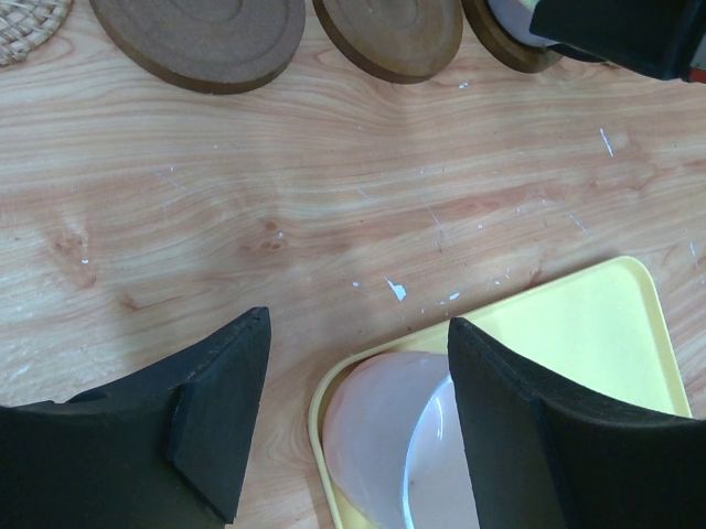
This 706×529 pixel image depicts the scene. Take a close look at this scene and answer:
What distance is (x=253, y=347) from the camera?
127mm

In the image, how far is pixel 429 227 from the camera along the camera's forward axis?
0.909ft

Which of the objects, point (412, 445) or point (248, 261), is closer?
point (412, 445)

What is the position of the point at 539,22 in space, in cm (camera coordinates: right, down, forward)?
(7.9, -10.8, 18.7)

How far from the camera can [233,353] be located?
108mm

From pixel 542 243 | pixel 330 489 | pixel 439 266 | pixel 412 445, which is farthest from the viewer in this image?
pixel 542 243

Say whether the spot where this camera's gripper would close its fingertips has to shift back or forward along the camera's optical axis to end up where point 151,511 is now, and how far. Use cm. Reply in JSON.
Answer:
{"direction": "back", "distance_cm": 7.8}

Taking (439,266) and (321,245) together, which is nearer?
(321,245)

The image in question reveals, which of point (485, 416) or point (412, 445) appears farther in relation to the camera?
point (412, 445)

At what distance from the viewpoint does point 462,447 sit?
0.240 meters

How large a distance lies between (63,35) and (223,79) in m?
0.073

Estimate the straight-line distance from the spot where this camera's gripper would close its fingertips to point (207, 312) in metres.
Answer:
0.097

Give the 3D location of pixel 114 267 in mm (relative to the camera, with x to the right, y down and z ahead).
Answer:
(-113, -1, 197)

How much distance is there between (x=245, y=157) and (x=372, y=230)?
0.272ft

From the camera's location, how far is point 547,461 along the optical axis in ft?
0.229

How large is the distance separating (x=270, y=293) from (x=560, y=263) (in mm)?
223

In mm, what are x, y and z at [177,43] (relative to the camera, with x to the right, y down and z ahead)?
(-91, -112, 212)

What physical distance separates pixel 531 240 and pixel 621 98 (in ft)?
0.629

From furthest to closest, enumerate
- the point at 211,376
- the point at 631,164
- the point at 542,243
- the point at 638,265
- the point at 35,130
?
the point at 631,164, the point at 638,265, the point at 542,243, the point at 35,130, the point at 211,376

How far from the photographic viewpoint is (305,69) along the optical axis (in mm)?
253

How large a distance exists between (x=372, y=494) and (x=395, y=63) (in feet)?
0.793

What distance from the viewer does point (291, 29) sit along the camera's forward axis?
0.240m

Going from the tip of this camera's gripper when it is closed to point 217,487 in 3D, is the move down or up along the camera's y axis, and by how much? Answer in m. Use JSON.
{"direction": "down", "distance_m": 0.032}

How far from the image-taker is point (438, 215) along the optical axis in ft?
0.924

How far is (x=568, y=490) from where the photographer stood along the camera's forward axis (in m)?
0.063

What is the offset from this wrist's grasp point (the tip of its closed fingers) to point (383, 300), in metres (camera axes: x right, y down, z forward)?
(0.015, 0.000, 0.106)

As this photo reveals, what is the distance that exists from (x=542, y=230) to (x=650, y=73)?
18.7 centimetres
